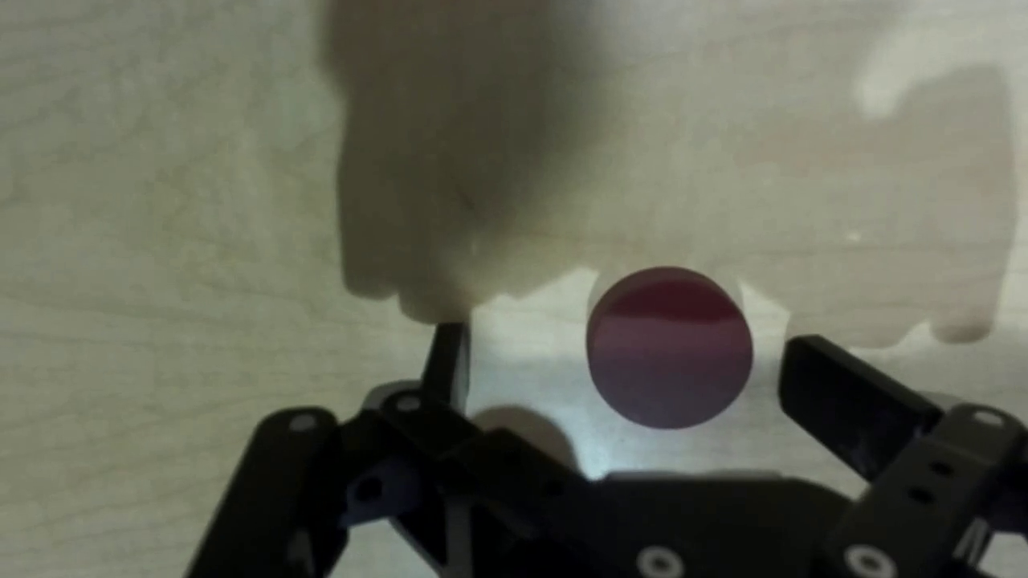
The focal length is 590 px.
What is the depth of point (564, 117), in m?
0.141
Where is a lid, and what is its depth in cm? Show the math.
Position in the image: (671, 349)
Edge pixels: (589, 367), (748, 327)
Size in pixels = √((748 − 589)² + (367 − 327)²) = 164 px
Actual size ≈ 3.8 cm
Distance from the camera = focal length × actual size ÷ size in pixels = 590 × 3.8 ÷ 164 = 13.7 cm
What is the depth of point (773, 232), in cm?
14.5
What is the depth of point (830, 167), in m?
0.140
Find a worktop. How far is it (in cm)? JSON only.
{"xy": [161, 201], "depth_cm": 15.4}
